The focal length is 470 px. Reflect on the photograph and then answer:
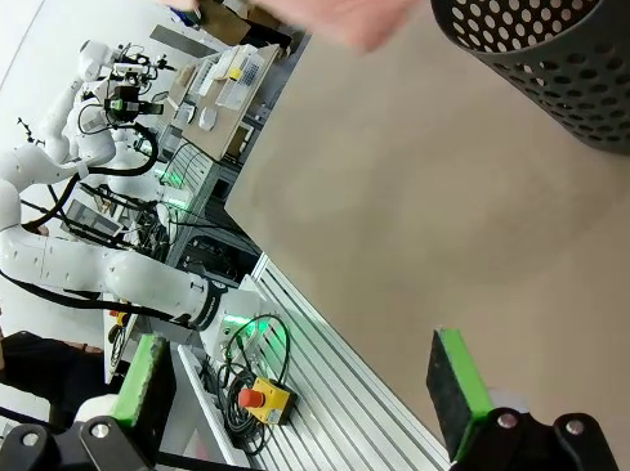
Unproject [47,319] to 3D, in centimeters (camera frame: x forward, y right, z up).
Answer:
(307.6, -200.9, -65.7)

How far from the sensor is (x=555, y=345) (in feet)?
1.270

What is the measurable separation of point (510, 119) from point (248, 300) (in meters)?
0.792

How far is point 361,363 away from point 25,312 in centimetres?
315.0

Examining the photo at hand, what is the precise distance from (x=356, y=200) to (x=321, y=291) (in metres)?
0.157

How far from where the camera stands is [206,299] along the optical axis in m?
1.087

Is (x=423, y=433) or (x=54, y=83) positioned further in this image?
(x=54, y=83)

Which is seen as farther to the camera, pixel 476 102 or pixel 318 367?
pixel 318 367

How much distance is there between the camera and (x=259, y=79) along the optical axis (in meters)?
1.797

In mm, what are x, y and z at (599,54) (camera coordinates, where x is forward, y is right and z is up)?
(256, 194, 119)

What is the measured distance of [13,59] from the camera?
109.89 inches

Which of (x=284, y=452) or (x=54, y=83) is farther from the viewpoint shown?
(x=54, y=83)

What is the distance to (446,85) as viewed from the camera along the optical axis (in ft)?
2.165

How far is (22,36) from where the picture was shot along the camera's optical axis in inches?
108.48

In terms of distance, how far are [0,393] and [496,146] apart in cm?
287.9

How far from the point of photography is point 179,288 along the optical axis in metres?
1.042

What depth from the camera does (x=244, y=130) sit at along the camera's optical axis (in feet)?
5.997
